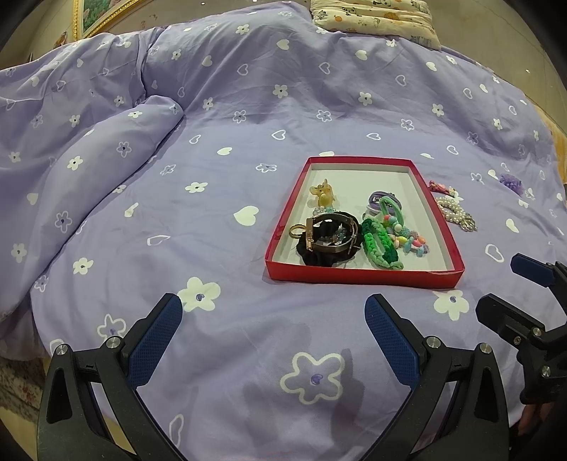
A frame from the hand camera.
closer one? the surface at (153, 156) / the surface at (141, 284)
The surface at (141, 284).
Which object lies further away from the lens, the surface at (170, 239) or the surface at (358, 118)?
The surface at (358, 118).
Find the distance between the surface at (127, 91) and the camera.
Around 56.2 centimetres.
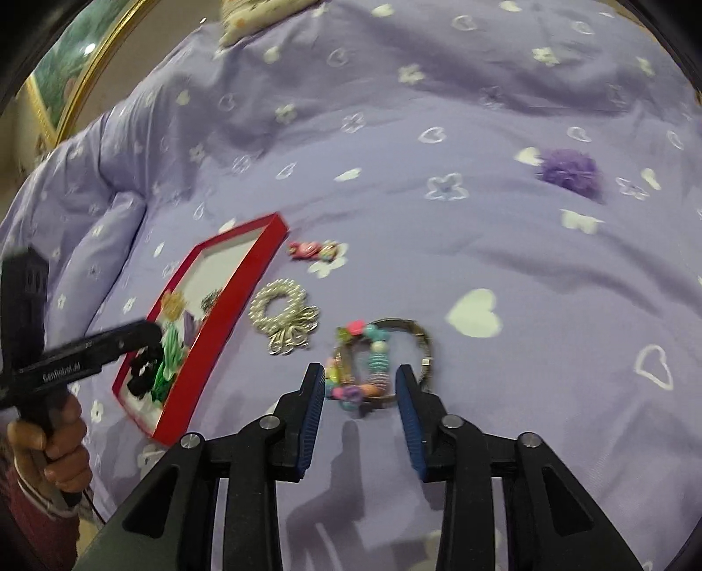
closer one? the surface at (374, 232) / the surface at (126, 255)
The surface at (374, 232).
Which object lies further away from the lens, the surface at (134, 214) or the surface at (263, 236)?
The surface at (134, 214).
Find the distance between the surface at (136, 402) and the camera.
Around 24.5 centimetres.
